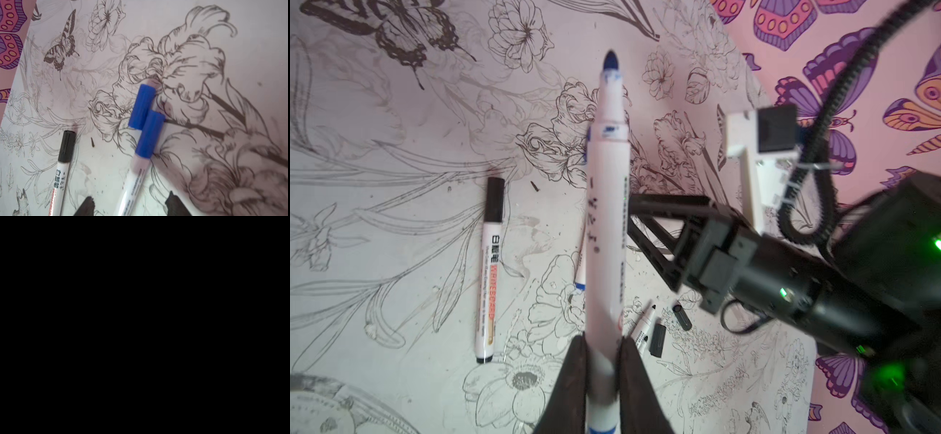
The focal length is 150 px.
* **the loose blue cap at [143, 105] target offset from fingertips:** Right by 12 millimeters, then up by 41 millimeters, then forward by 51 millimeters
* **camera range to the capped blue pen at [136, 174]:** 118 millimeters
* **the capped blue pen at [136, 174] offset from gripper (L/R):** Right by 6 millimeters
